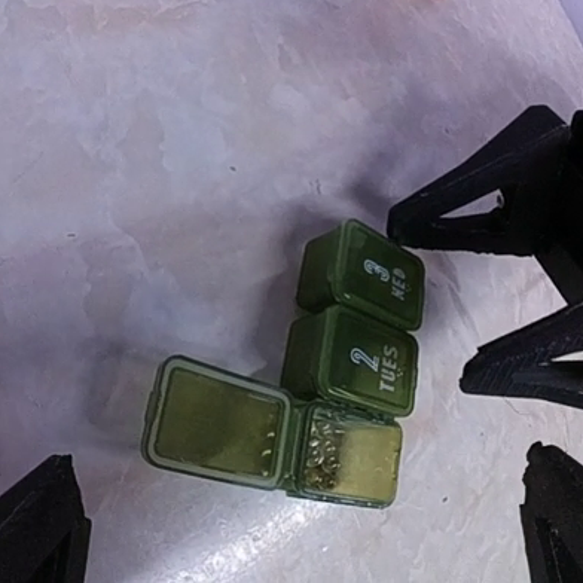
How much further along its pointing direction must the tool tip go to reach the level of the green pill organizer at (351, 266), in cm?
Around 7.6 cm forward.
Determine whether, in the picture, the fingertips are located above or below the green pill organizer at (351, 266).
In the picture, the fingertips are below the green pill organizer at (351, 266).
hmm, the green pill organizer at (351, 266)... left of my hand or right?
Pretty sure it's right.
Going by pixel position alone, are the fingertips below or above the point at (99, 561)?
The fingertips appear above the point at (99, 561) in the photo.
